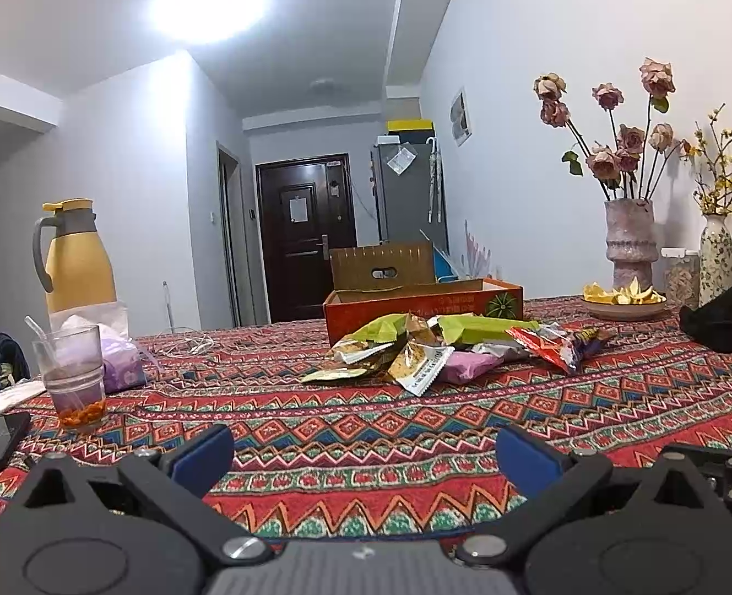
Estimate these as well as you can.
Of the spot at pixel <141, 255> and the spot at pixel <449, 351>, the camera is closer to the spot at pixel <449, 351>.
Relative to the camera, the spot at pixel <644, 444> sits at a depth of 23.3 centimeters.
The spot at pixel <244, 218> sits 445.9 centimeters from the camera.
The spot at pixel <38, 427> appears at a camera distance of 34.8 centimeters.
